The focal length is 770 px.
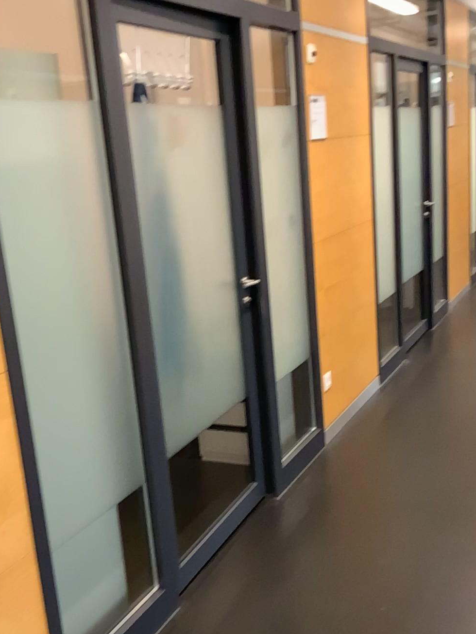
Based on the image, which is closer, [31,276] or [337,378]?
[31,276]

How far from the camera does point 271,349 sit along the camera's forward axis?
11.6ft

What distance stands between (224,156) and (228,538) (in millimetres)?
1565

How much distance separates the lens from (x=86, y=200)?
2355mm

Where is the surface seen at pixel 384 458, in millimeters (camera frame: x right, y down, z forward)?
(738, 714, 3888)

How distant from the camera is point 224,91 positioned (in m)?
3.15

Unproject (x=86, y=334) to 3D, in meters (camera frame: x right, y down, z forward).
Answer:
(-0.47, 0.06, 2.38)

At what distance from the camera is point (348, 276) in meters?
4.34

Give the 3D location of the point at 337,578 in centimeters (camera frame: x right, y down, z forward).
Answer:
(37, 96, 283)

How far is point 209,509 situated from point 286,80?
6.65 ft

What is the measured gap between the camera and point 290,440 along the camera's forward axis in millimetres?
3800

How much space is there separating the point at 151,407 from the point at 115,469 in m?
0.23

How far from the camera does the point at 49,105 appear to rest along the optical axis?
221 cm

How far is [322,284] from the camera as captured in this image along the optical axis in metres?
4.32

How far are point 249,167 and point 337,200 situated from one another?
1131 mm

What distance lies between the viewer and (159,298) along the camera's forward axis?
2.75 m

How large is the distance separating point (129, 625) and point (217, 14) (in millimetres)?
2216

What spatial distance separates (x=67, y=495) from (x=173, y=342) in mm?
736

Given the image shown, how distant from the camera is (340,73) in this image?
14.3ft
